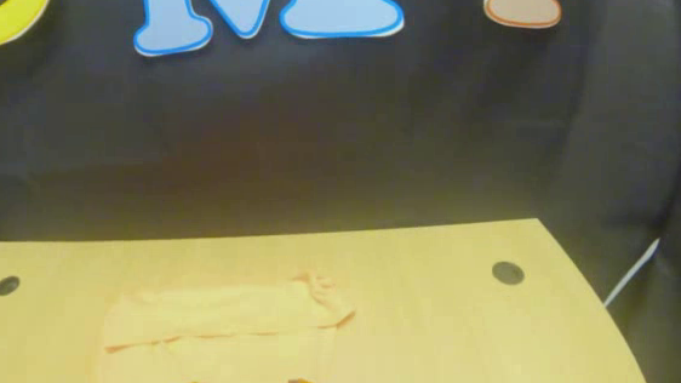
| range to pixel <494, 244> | 67.8 centimetres |
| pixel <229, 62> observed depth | 51.5 centimetres |
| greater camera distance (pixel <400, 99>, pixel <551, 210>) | pixel <551, 210> |
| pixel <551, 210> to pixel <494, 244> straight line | 20.5 centimetres |
